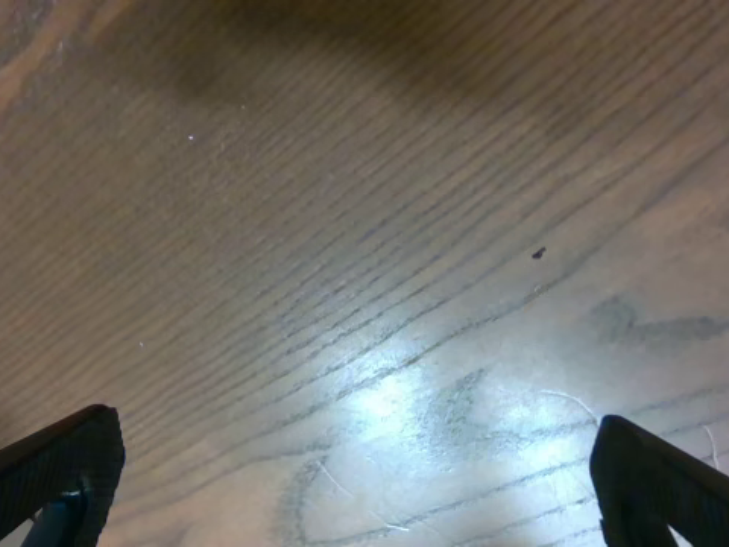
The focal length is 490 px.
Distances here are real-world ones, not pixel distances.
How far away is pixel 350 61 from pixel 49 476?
14.3cm

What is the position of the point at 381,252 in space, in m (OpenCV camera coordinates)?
(0.006, -0.008, 0.183)

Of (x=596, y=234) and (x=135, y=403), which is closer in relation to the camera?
(x=596, y=234)

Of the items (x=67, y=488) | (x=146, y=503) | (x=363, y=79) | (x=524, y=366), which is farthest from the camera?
(x=146, y=503)

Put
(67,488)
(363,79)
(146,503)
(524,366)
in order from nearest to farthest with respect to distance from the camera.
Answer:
1. (67,488)
2. (363,79)
3. (524,366)
4. (146,503)

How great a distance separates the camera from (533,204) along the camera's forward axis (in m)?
0.174

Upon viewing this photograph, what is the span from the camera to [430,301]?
0.187 meters

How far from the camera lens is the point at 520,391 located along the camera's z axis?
0.643 feet

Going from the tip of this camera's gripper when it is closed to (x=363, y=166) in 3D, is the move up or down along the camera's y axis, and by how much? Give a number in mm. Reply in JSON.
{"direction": "up", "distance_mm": 72}

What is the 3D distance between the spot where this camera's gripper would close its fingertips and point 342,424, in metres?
0.115

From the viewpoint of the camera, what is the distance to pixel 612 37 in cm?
15.6

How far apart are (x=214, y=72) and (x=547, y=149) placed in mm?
117

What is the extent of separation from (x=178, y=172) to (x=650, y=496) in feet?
0.552

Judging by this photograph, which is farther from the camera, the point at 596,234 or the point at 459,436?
the point at 459,436

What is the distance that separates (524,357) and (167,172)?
152mm

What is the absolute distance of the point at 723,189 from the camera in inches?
6.59

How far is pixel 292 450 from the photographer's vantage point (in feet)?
0.696

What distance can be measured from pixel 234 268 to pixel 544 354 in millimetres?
124

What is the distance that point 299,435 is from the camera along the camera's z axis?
0.210 metres

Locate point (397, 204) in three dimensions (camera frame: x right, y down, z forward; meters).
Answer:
(0.012, -0.025, 0.177)

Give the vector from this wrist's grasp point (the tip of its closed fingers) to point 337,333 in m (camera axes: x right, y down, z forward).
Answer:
(-0.007, -0.011, 0.099)

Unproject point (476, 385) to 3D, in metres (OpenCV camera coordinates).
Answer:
(0.044, 0.044, 0.197)

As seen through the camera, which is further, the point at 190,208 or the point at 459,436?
the point at 459,436

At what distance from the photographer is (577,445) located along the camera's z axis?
0.661 feet

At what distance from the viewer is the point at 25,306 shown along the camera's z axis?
20.1cm

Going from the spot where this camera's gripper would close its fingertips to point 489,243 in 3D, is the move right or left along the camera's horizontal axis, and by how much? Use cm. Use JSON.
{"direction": "right", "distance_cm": 4.8}

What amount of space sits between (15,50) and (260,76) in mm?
89
